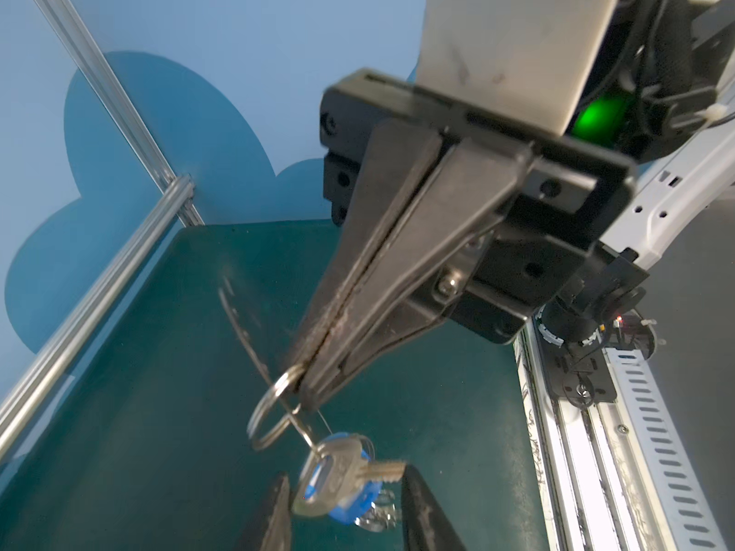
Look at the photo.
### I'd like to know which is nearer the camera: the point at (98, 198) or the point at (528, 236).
The point at (528, 236).

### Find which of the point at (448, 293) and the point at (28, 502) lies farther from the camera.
The point at (28, 502).

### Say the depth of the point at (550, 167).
Roughly 3.9 in.

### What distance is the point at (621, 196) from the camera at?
Roughly 3.9 in.

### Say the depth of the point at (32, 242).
Roughly 17.4 in.

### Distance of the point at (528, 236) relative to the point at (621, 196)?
Roughly 1.0 in.

